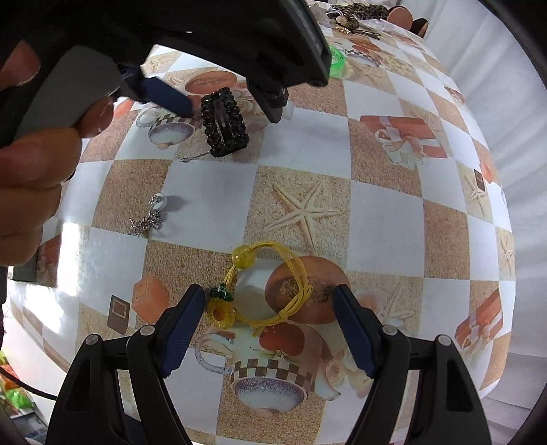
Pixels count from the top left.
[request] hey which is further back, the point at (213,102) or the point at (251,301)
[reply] the point at (213,102)
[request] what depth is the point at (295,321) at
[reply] 11.7 centimetres
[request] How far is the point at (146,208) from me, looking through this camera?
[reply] 13.4 centimetres
